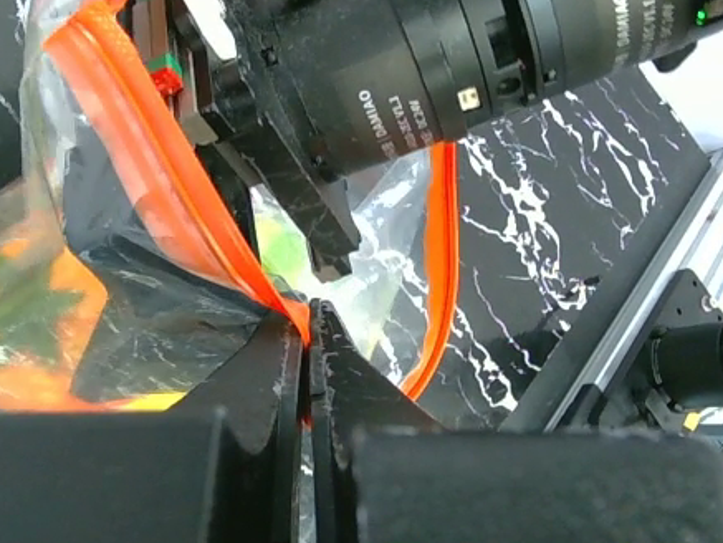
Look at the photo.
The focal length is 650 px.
- How far off is the spot at pixel (621,176) from whoever took this picture in centimeters? Digits only.
= 58.7
- How far off is the spot at pixel (465,48) from whoever took this picture in centimeters? Digits only.
= 14.2
- How far off is the spot at pixel (457,131) from whoever took this picture in centimeters? Digits only.
= 15.6
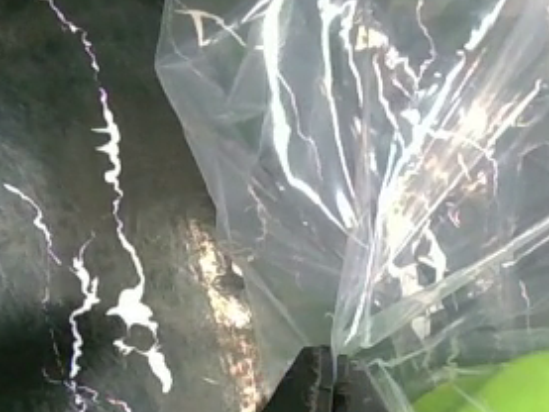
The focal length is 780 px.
- How far off is the spot at pixel (102,24) from whoever took this picture in centimeters? Digits only.
= 17.5
- How far off is the spot at pixel (127,113) from whoever took this picture in centimeters? Digits only.
= 17.8
- How far off is the spot at pixel (54,28) from whoever took this picture in centimeters? Digits only.
= 16.8
